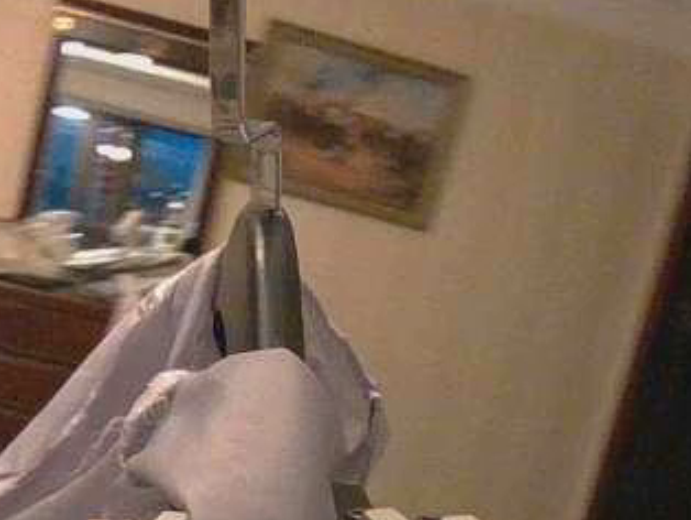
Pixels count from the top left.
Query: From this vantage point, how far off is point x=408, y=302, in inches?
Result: 141.0
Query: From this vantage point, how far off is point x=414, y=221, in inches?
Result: 139.8
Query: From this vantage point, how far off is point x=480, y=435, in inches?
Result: 145.9
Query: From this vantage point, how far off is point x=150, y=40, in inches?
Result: 125.8
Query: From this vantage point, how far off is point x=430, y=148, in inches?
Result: 139.4
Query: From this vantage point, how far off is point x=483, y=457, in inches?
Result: 146.4
